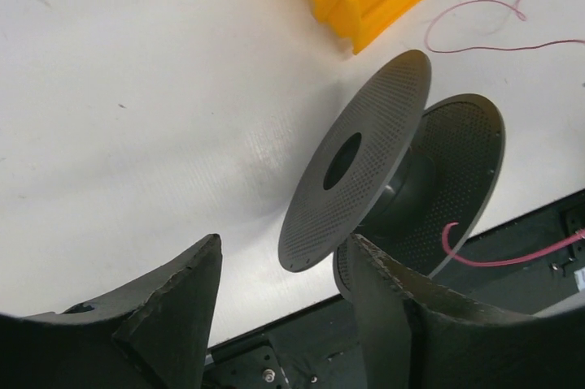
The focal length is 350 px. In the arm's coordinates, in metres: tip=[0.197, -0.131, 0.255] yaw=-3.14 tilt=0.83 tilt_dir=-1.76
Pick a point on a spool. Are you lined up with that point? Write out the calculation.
Spool: at (359, 161)
Where the gripper would land if lowered vertically: (245, 200)
Gap right in the image ≈ 0.069 m
Gap up in the image ≈ 0.038 m
Image right, in the arm's axes = (cos(yaw), sin(yaw)) = (cos(-3.14), sin(-3.14)) = (-1.000, -0.002)
Image up, in the arm's axes = (-sin(yaw), cos(yaw)) = (0.002, -1.000)
Move = gap right · image right + gap up · image up = 0.069 · (-1.000, -0.002) + 0.038 · (0.002, -1.000) = (-0.069, -0.038) m
Goal = tip + move = (0.197, -0.131) + (-0.069, -0.038) = (0.128, -0.169) m
Length of the move = √((-0.069)² + (-0.038)²) = 0.079 m
Lined up (within 0.02 m)? 0.079 ≥ 0.02, so no
